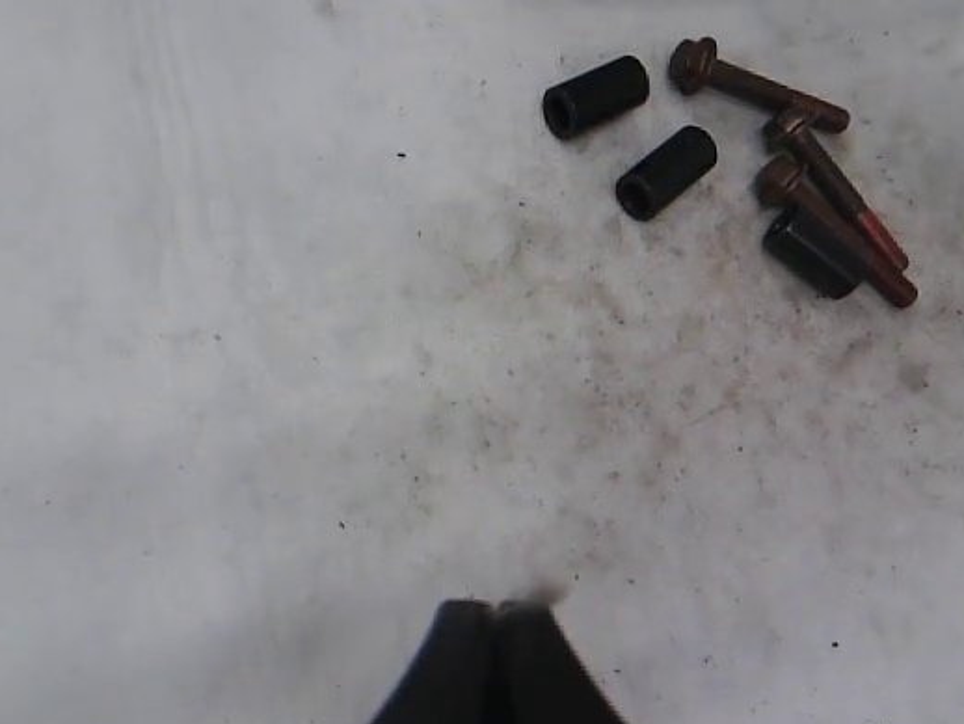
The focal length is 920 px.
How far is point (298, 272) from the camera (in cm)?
27.7
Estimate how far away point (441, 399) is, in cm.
28.1
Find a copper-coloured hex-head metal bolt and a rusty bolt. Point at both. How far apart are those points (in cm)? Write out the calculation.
Copper-coloured hex-head metal bolt: at (695, 66), depth ≈ 32.5 cm
Rusty bolt: at (782, 185), depth ≈ 32.3 cm
Difference in the image plane ≈ 5.2 cm
Depth difference = 32.5 − 32.3 = 0.2 cm
Distance = √(difference in the image plane² + depth difference²) = √(5.2² + 0.2²) = 5.2 cm
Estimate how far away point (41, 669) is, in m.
0.231
